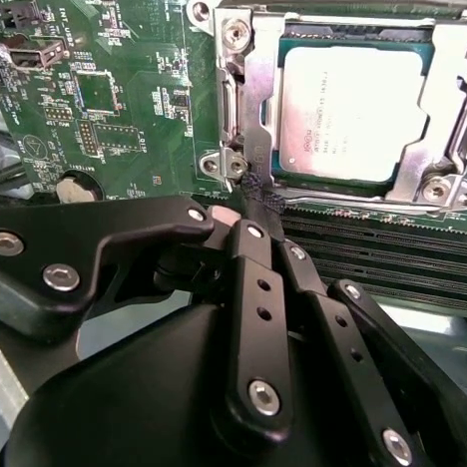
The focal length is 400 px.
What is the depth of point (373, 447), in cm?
6.3
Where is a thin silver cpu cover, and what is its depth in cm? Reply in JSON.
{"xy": [351, 114], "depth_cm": 12.2}
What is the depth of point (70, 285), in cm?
7.1
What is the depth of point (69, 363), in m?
0.068
